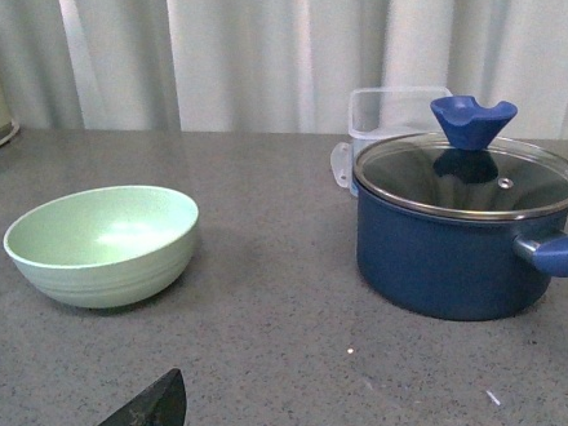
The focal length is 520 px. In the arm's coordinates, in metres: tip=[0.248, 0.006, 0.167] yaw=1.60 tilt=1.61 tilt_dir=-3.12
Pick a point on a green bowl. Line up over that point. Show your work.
Green bowl: at (100, 248)
Spot straight below the gripper: below the image
Gap right in the image ~ -0.218 m
Gap up in the image ~ 0.312 m
Image right, in the arm's axes = (cos(yaw), sin(yaw)) = (cos(1.60), sin(1.60)) = (-0.029, 1.000)
Image up, in the arm's axes = (-sin(yaw), cos(yaw)) = (-1.000, -0.029)
Move = gap right * image right + gap up * image up = -0.218 * (-0.029, 1.000) + 0.312 * (-1.000, -0.029) = (-0.306, -0.227) m
New position = tip + move = (0.248, 0.006) + (-0.306, -0.227) = (-0.058, -0.221) m
Distance to move = sqrt((-0.306)**2 + (-0.227)**2) = 0.381 m
Lined up to begin with (within 0.02 m)? 0.381 >= 0.02, so no
